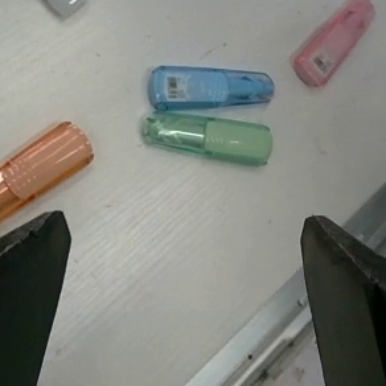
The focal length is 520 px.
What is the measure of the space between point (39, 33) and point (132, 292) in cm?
15.9

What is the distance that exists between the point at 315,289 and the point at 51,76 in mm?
216

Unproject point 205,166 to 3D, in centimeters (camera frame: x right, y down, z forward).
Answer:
(0.8, -1.7, 33.1)

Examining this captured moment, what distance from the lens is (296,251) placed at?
35.9 cm

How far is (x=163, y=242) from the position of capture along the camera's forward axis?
319mm

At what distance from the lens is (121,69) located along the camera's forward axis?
30.9 cm

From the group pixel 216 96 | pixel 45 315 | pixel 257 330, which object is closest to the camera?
pixel 45 315

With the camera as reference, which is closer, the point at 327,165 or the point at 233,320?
the point at 233,320

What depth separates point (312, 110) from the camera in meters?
0.37

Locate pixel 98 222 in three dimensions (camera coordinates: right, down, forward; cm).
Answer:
(-5.5, 1.7, 30.3)

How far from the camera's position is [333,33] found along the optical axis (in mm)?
360

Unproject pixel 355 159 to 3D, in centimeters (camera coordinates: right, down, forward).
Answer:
(12.0, -2.5, 38.2)

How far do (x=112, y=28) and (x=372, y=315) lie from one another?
263mm

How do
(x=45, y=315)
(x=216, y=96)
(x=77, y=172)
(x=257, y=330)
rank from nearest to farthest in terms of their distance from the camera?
(x=45, y=315) → (x=77, y=172) → (x=216, y=96) → (x=257, y=330)

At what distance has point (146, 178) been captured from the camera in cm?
31.5

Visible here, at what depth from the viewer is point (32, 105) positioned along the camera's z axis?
11.35 inches

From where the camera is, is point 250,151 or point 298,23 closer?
point 250,151

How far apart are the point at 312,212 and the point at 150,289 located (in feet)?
0.42

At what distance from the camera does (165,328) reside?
0.32m

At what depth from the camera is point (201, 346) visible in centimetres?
32.9

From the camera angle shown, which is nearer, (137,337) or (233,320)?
(137,337)

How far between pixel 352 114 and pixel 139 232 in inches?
7.25

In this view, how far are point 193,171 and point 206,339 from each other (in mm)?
106
